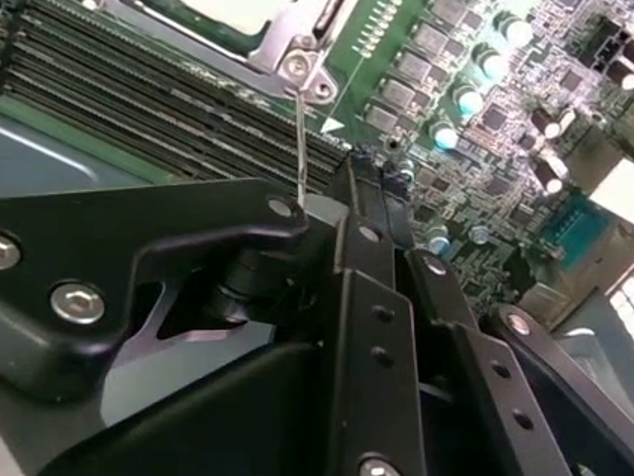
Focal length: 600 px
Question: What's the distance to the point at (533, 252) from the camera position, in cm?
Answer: 24 centimeters

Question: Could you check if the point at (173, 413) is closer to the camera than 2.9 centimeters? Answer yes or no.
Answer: No

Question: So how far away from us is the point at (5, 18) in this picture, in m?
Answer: 0.18 meters

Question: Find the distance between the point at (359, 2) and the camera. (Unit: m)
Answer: 0.19 meters

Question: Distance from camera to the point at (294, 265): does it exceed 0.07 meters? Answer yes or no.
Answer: Yes

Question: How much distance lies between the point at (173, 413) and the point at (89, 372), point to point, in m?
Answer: 0.01 meters

